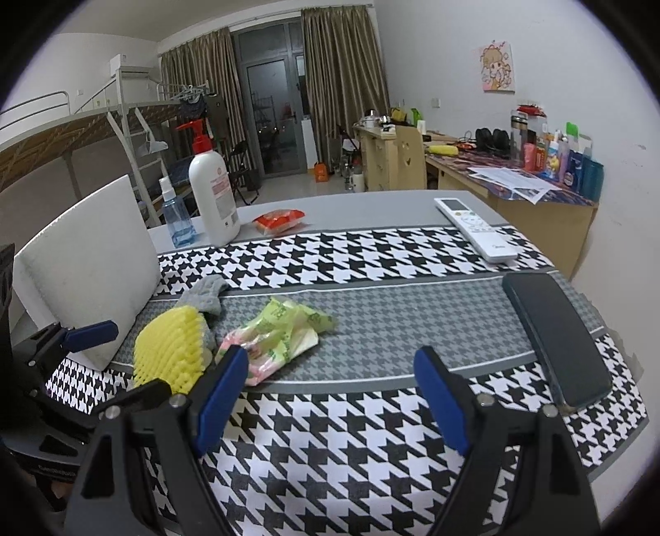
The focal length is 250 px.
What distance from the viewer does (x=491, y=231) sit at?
28.6 centimetres

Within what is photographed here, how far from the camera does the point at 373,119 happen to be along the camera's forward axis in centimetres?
223.6

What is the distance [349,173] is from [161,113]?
2.499 metres

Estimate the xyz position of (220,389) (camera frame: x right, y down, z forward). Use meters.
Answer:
(-0.041, 0.040, 0.082)

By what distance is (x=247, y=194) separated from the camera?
3.150m

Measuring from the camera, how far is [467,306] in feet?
0.706

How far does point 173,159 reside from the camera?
3.079 metres

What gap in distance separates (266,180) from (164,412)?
4.050 meters

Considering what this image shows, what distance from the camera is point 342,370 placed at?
0.594 feet

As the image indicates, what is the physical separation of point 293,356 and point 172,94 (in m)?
4.768

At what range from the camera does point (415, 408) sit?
0.486 feet

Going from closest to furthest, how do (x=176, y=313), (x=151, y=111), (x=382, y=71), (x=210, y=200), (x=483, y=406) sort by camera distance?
(x=483, y=406) → (x=176, y=313) → (x=210, y=200) → (x=151, y=111) → (x=382, y=71)

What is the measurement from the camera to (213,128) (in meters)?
2.734

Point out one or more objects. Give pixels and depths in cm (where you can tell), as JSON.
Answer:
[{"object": "white remote", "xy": [475, 229], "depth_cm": 29.2}, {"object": "grey cloth", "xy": [205, 295], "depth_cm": 24.3}, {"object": "yellow net", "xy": [172, 349]}, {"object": "red snack packet", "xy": [278, 218], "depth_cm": 35.6}, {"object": "dark flat case", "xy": [557, 329]}, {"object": "small blue spray bottle", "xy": [176, 222], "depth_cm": 36.9}]

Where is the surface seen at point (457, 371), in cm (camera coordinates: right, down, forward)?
(9.6, 6.8, 16.5)

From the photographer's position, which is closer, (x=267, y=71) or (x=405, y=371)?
(x=405, y=371)

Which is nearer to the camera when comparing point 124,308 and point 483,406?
point 483,406

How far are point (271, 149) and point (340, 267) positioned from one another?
391.3 cm
